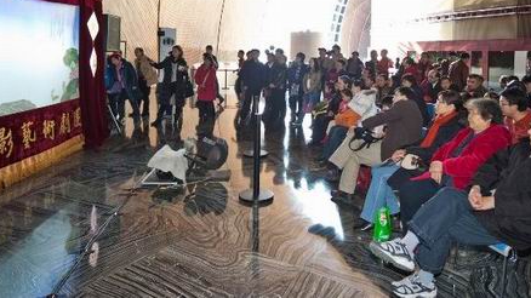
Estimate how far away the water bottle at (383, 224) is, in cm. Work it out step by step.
Endpoints: (382, 206), (382, 242)
Actual span ≈ 28.3 cm
Span in pixels = 242 - 206 = 36 px
Focal length ≈ 460 px
Distance = focal length × actual span / span in pixels = 460 × 28.3 / 36 = 361.6 cm
